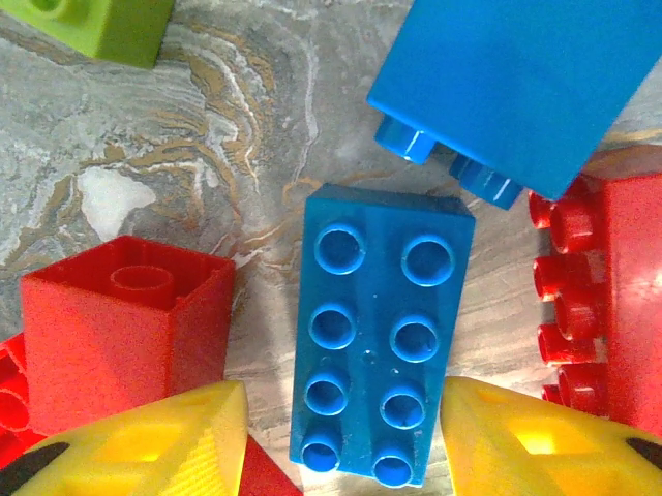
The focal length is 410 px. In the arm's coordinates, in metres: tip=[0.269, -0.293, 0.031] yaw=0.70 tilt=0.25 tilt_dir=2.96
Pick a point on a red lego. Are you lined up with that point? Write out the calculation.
Red lego: pixel (127, 317)
Where the gripper would land: (341, 401)
Gap right in the image ≈ -0.042 m
Gap up in the image ≈ 0.023 m
Image right, in the arm's axes = (cos(yaw), sin(yaw)) = (cos(0.70), sin(0.70)) = (0.765, 0.644)
Image up, in the arm's axes = (-sin(yaw), cos(yaw)) = (-0.644, 0.765)
Move = gap right × image right + gap up × image up = -0.042 × (0.765, 0.644) + 0.023 × (-0.644, 0.765) = (-0.047, -0.009) m
New position = tip + move = (0.269, -0.293) + (-0.047, -0.009) = (0.222, -0.302) m
Distance to move = √((-0.047)² + (-0.009)²) = 0.048 m
Lined up (within 0.02 m)? 0.048 ≥ 0.02, so no
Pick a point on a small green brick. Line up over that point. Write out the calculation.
Small green brick: pixel (120, 31)
Where the gripper would land: (341, 401)
Gap right in the image ≈ -0.042 m
Gap up in the image ≈ 0.079 m
Image right, in the arm's axes = (cos(yaw), sin(yaw)) = (cos(0.70), sin(0.70)) = (0.765, 0.644)
Image up, in the arm's axes = (-sin(yaw), cos(yaw)) = (-0.644, 0.765)
Move = gap right × image right + gap up × image up = -0.042 × (0.765, 0.644) + 0.079 × (-0.644, 0.765) = (-0.083, 0.033) m
New position = tip + move = (0.269, -0.293) + (-0.083, 0.033) = (0.186, -0.260) m
Distance to move = √((-0.083)² + 0.033²) = 0.089 m
Lined up already (within 0.02 m)? 0.089 ≥ 0.02, so no
